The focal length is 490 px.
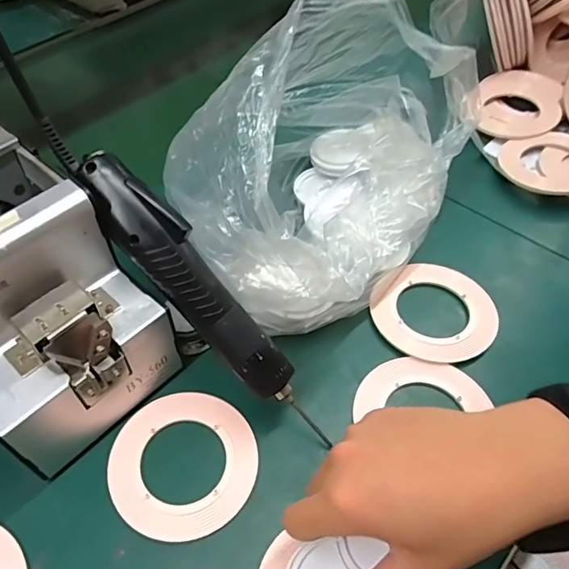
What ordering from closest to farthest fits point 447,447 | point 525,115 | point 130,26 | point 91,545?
1. point 447,447
2. point 91,545
3. point 525,115
4. point 130,26

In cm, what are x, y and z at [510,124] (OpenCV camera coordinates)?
(25.8, -18.2, 58.5)

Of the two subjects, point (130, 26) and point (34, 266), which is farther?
point (130, 26)

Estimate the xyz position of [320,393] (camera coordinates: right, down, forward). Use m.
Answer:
(0.028, 0.085, 0.376)

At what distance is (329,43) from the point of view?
394 millimetres

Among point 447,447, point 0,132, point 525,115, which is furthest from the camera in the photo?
point 525,115

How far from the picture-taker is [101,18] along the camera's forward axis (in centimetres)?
80.5

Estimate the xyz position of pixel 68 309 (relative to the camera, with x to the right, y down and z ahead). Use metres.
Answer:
(-0.133, 0.015, 0.292)

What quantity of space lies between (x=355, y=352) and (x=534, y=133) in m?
0.354

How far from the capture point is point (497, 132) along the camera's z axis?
568mm

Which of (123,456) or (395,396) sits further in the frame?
(395,396)

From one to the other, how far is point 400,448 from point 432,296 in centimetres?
20.2

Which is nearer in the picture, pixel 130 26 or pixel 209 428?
pixel 209 428

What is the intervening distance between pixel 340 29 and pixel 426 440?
305mm

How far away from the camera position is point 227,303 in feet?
1.072

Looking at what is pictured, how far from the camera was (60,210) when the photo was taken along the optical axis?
0.290 meters

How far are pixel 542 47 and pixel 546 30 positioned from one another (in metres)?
0.019

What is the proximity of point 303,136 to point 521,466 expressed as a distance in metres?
0.406

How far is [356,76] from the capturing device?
0.482 metres

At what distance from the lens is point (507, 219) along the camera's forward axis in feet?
1.618

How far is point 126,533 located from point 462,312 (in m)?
0.308

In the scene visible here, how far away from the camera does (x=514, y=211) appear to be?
19.62 inches

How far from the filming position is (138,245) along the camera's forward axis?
12.47 inches
